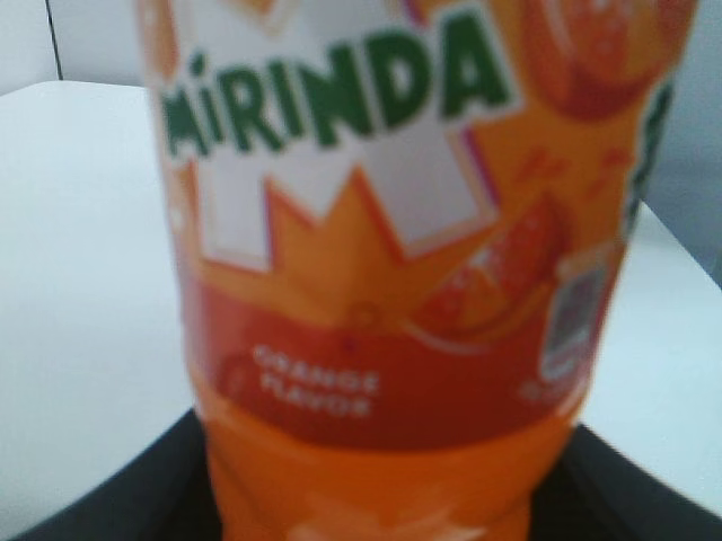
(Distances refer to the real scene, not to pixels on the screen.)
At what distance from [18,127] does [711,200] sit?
2.400 ft

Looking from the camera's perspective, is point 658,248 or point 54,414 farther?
point 658,248

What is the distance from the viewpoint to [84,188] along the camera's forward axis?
0.402 m

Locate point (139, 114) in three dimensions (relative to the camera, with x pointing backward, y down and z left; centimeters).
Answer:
(-57.0, -14.1, 22.6)

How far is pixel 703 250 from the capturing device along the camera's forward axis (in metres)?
0.687

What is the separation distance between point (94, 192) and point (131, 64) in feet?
1.093

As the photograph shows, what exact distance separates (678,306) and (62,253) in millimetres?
360

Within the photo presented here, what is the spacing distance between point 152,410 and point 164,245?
0.140 metres

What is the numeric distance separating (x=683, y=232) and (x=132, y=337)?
0.642 m

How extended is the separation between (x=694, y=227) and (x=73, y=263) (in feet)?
2.173

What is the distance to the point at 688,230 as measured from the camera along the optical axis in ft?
2.198

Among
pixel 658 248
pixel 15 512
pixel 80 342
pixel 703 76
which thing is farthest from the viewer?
pixel 703 76

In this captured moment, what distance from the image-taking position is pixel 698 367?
28.0cm

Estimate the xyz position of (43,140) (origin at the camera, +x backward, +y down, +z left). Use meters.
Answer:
(-0.481, -0.096, 0.272)

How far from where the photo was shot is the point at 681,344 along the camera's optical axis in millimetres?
297

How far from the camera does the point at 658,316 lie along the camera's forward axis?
0.318 m

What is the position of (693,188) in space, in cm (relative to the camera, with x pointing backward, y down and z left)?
(-64.3, -7.3, -38.1)

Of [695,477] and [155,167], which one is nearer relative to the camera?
[695,477]

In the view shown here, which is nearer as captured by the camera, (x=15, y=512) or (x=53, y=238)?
(x=15, y=512)

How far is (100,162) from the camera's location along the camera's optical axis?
0.447 metres

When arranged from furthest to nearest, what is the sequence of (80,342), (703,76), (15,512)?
(703,76)
(80,342)
(15,512)

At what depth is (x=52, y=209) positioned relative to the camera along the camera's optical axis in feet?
1.211

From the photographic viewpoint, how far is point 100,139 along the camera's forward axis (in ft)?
1.629
